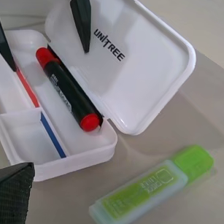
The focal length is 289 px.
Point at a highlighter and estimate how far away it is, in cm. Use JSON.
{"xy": [149, 190], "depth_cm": 21.0}
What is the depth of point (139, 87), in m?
0.23
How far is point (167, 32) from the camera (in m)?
0.21
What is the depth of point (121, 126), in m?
0.25
